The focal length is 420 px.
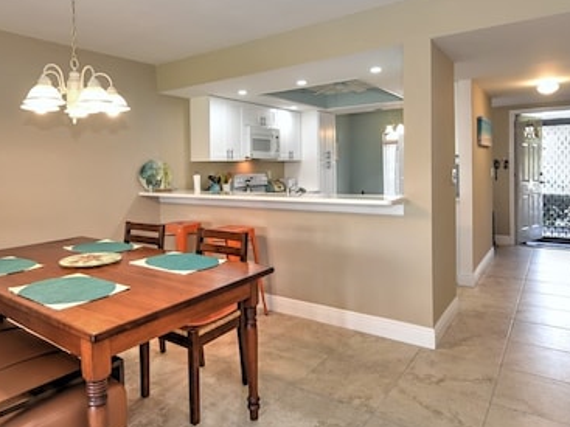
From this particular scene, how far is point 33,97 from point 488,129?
5.00 metres

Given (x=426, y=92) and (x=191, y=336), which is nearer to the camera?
(x=191, y=336)

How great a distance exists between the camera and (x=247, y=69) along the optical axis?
363 cm

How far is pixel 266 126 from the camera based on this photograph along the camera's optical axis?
544 cm

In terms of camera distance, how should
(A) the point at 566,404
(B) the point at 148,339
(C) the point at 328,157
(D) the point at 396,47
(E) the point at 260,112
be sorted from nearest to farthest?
(B) the point at 148,339, (A) the point at 566,404, (D) the point at 396,47, (E) the point at 260,112, (C) the point at 328,157

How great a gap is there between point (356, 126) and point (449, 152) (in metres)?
4.06

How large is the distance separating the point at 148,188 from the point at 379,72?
2.53 metres

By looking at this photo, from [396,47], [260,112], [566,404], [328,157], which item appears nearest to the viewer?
[566,404]

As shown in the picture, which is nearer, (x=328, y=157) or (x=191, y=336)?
(x=191, y=336)

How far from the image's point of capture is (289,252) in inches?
144

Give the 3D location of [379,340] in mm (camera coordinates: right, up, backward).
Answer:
(648, -894, -3250)

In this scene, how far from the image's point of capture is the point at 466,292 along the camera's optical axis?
448 centimetres

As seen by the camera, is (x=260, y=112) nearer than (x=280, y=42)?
No

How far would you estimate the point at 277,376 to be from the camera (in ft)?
8.76

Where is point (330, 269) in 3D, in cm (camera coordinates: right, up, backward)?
(33, -43, -348)

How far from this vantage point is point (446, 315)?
11.5 ft

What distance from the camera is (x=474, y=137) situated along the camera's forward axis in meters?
4.64

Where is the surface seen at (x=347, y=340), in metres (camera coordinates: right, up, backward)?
(0.42, -0.90, -3.22)

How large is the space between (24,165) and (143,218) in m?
1.34

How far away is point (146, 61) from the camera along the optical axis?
13.4 feet

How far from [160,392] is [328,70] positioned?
276 cm

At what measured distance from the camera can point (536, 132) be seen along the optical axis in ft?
25.0

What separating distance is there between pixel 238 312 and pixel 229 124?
9.57ft
